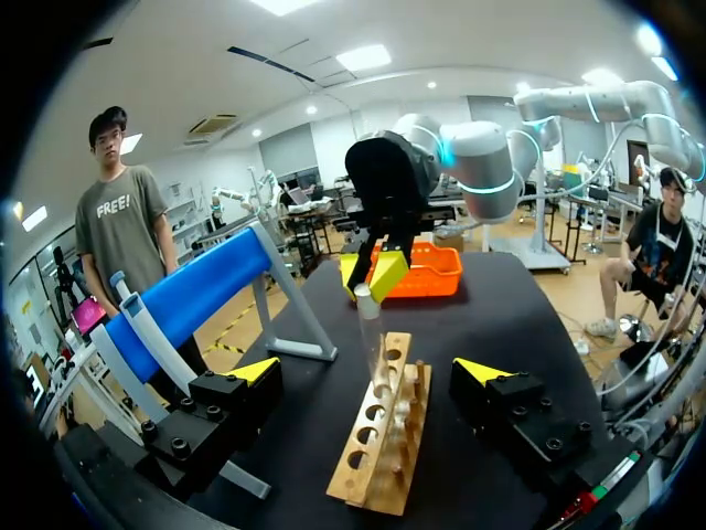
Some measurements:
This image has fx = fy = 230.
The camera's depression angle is 23°.
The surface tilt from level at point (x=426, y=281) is 80°.
